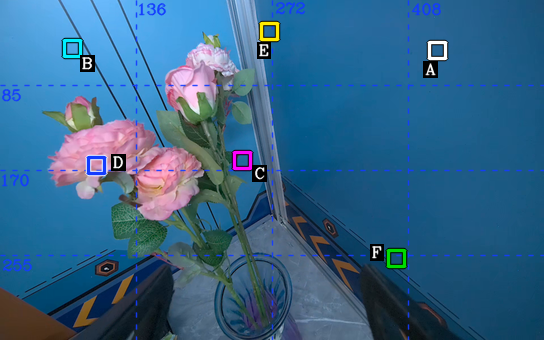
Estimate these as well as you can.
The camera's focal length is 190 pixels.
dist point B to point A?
roughly 48.0 centimeters
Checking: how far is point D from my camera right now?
Point D sits about 12.8 centimeters away.
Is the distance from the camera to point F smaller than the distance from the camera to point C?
yes
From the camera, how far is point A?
Roughly 16.8 centimeters.
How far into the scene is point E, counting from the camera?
About 35.5 centimeters from the camera.
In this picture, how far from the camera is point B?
Point B sits about 29.8 centimeters away.
